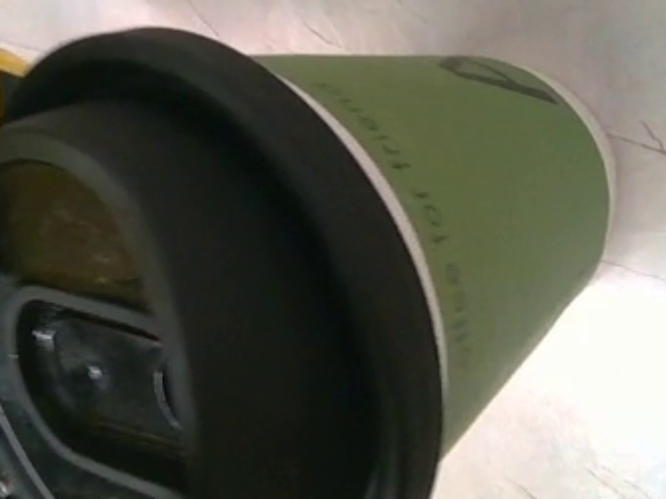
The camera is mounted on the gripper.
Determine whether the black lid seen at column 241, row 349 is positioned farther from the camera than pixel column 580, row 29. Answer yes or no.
no

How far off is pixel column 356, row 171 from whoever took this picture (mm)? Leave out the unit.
91

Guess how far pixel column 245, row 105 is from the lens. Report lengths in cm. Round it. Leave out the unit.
9

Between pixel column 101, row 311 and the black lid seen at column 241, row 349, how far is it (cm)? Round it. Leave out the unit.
3

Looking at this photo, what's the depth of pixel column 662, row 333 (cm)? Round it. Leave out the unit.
18

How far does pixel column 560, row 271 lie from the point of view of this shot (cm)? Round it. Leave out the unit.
14

